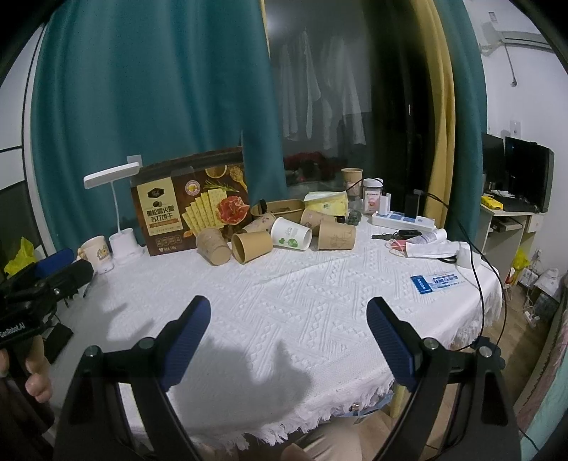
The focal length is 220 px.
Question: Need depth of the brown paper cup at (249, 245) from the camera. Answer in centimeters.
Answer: 47.5 cm

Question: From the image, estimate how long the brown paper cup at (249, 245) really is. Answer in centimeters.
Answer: 10.1 cm

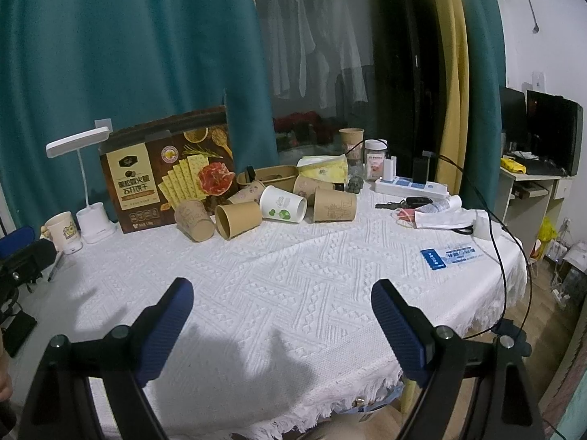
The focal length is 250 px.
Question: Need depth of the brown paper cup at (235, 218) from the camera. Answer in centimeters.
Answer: 47.4 cm

